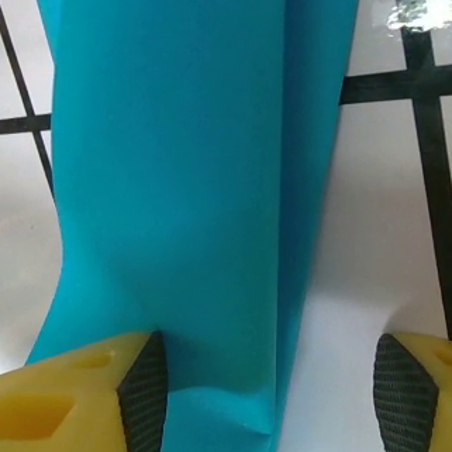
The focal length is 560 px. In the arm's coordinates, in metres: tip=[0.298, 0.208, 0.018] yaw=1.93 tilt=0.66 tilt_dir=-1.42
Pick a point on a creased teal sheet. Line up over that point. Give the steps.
Creased teal sheet: pixel (187, 237)
Where the gripper would land: (276, 357)
Offset right in the picture ≈ -0.009 m
Offset up in the picture ≈ 0.024 m
Picture right, in the arm's axes = (cos(yaw), sin(yaw)) = (cos(1.93), sin(1.93)) = (-0.352, 0.936)
Picture up, in the arm's axes = (-sin(yaw), cos(yaw)) = (-0.936, -0.352)
Move = offset right × picture right + offset up × picture up = -0.009 × (-0.352, 0.936) + 0.024 × (-0.936, -0.352) = (-0.019, -0.017) m
Goal = tip + move = (0.298, 0.208) + (-0.019, -0.017) = (0.279, 0.191) m
Length of the move = √((-0.019)² + (-0.017)²) = 0.025 m
Already lined up (within 0.02 m)? 0.025 ≥ 0.02, so no
